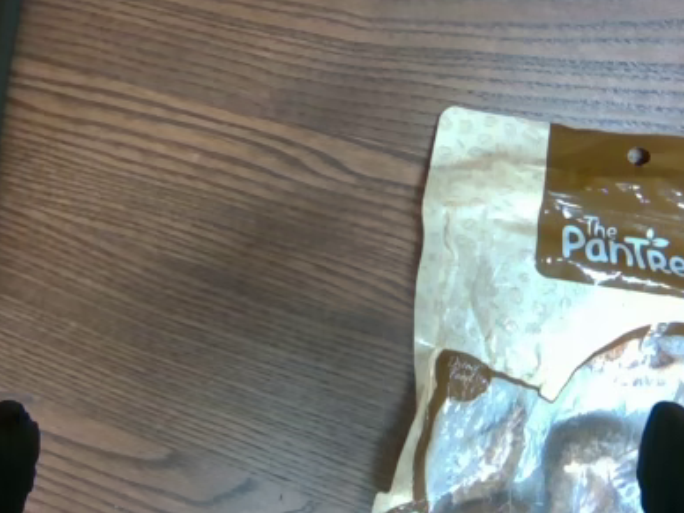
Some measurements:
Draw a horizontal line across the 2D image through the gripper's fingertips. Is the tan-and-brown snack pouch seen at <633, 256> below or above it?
In the 2D image, the tan-and-brown snack pouch seen at <633, 256> is above the gripper's fingertips.
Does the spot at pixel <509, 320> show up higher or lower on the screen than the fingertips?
The spot at pixel <509, 320> is higher in the photo.
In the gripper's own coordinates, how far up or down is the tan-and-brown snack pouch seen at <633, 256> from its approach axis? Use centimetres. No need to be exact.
The TCP, moving up or down in the end effector's frame to center on the tan-and-brown snack pouch seen at <633, 256>, needs to go 3 centimetres down.
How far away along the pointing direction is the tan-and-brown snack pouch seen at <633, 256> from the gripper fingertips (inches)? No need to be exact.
The approach depth from the fingertips to the tan-and-brown snack pouch seen at <633, 256> is about 4 inches.
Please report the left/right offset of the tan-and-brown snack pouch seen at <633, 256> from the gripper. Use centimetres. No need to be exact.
The sideways correction needed to align the end effector with the tan-and-brown snack pouch seen at <633, 256> is 11 centimetres right.
